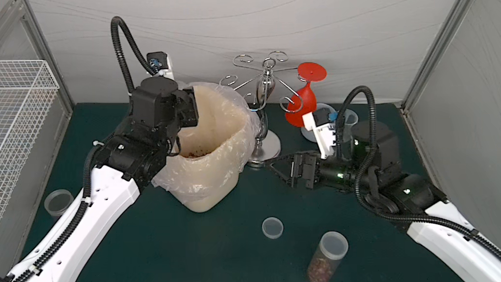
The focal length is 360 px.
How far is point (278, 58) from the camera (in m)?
0.960
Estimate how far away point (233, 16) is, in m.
1.014
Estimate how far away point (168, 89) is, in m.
0.537
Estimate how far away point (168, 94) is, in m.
0.533
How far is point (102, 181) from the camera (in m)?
0.488
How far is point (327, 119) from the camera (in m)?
0.647
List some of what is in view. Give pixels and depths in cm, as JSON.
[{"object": "clear plastic jar lid", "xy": [272, 228], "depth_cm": 94.7}, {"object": "jar with flowers right side", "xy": [333, 245], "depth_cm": 74.1}]
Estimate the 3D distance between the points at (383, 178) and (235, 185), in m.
0.508
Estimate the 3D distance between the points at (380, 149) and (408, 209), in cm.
9.4
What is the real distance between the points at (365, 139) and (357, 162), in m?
0.050
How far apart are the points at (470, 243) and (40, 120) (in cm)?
78.7
